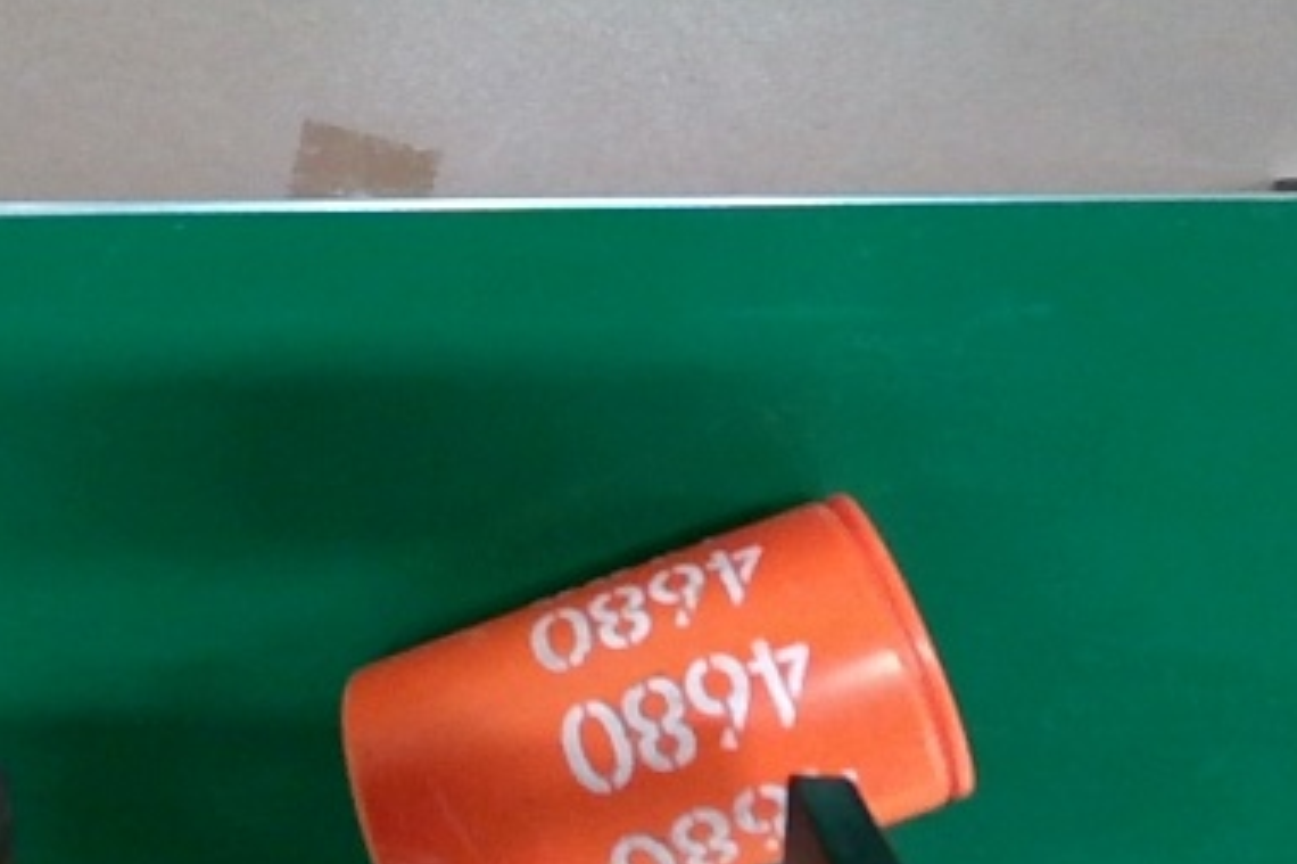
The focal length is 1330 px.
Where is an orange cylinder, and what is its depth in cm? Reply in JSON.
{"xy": [653, 732], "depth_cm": 18.0}
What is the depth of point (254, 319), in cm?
20.7
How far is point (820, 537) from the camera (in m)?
0.191
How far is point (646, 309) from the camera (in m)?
0.206
